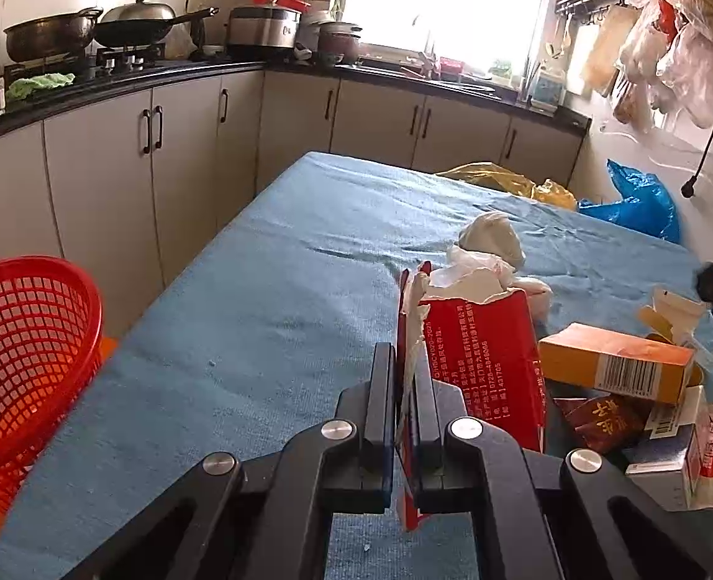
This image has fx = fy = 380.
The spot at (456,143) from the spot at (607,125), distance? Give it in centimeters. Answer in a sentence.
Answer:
Between the spot at (456,143) and the spot at (607,125), the distance is 64.0 centimeters.
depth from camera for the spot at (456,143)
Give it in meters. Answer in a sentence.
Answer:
The spot at (456,143) is at a depth of 1.475 meters.
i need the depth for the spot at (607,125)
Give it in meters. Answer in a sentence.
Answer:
The distance between the lens and the spot at (607,125) is 1.114 meters.
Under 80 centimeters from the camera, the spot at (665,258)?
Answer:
Yes
